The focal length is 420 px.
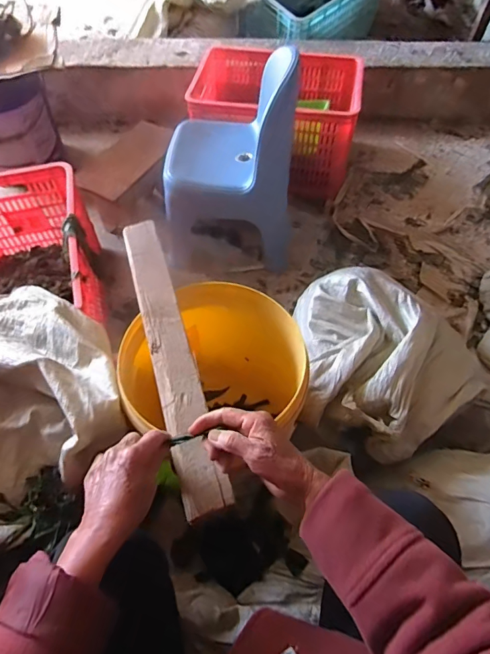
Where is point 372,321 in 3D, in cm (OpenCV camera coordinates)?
(29.6, -1.2, 98.0)

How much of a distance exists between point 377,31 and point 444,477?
7.338 ft

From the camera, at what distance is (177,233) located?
130.8 cm

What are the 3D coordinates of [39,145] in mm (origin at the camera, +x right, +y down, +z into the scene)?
(-709, -628, 1462)

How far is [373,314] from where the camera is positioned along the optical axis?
984 mm

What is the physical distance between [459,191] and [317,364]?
3.531ft

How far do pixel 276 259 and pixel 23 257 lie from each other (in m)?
0.778

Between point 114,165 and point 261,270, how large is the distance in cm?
53.5

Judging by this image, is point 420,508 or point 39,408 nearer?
point 420,508

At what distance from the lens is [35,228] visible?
48.98 inches

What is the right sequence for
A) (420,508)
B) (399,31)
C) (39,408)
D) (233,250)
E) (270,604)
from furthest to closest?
(399,31)
(233,250)
(39,408)
(270,604)
(420,508)

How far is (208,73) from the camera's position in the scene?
1569 millimetres

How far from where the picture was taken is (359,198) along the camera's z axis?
1529 millimetres

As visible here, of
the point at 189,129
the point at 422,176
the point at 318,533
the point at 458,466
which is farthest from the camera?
the point at 422,176

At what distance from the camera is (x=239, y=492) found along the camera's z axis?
782 mm

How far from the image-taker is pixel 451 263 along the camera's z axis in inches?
53.38

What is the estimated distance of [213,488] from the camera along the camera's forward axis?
20.74 inches

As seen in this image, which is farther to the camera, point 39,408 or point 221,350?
point 221,350

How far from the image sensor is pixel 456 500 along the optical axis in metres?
0.765

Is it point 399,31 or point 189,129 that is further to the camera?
point 399,31

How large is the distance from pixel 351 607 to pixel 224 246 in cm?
115.4

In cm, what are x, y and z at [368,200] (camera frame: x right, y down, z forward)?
(44.6, -45.8, 152.8)

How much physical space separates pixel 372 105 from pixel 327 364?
4.514 feet
